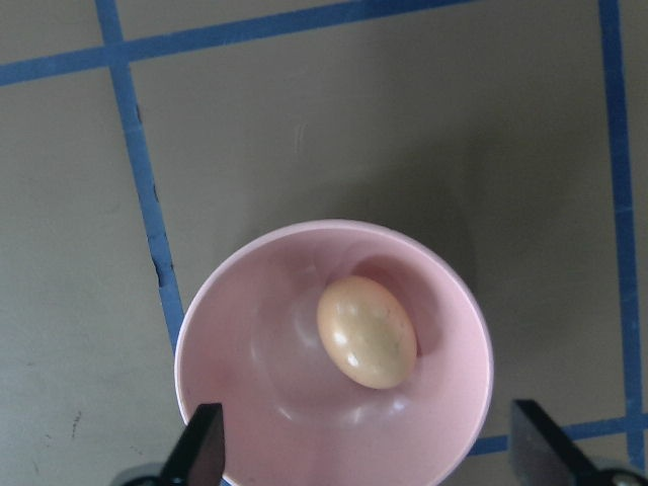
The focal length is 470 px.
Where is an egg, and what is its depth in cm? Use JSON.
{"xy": [367, 332], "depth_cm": 21.2}
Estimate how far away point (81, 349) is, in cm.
25.3
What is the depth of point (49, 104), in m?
0.231
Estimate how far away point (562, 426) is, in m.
0.260
